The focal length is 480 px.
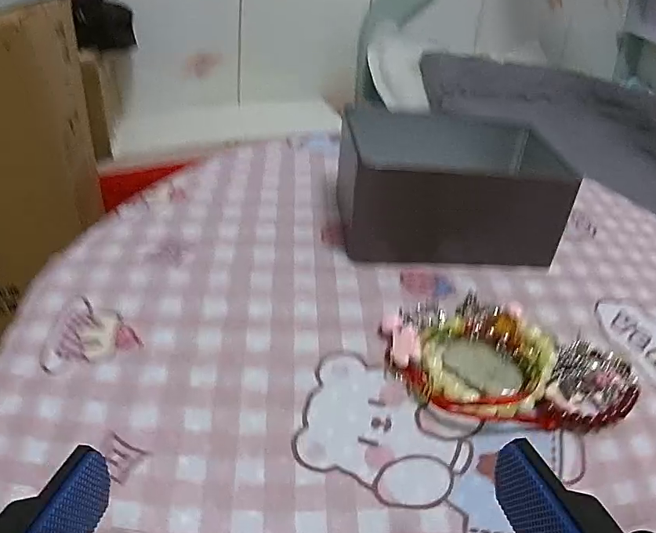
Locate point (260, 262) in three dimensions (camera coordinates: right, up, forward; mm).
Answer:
(-40, 3, 286)

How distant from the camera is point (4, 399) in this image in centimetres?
18.8

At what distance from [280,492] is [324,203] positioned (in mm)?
217

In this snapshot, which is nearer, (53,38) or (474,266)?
(474,266)

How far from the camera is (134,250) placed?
0.287 m

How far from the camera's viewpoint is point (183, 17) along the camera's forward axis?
1221mm

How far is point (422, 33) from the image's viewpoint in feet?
4.700

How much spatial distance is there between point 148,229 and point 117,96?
1.140 meters

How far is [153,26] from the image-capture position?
1.207 m

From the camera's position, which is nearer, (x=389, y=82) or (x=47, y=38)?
(x=47, y=38)

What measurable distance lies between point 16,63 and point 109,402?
2.084 ft

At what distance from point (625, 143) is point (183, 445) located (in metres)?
1.348

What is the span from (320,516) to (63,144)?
77.7 centimetres

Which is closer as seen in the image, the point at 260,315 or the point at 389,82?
the point at 260,315

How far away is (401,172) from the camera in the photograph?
255 mm

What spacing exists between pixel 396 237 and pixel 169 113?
4.175ft

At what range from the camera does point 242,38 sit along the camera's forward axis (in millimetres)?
1313

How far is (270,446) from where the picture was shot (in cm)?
18.9

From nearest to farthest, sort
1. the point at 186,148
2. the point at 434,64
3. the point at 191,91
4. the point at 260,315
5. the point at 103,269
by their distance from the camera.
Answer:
1. the point at 260,315
2. the point at 103,269
3. the point at 186,148
4. the point at 434,64
5. the point at 191,91

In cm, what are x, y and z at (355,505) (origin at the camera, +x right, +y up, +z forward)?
(1.1, -9.1, 17.0)

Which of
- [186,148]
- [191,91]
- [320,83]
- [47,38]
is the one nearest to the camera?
[47,38]

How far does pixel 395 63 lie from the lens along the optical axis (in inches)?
53.07

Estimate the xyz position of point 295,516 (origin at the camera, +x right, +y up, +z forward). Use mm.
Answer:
(-11, -93, 164)
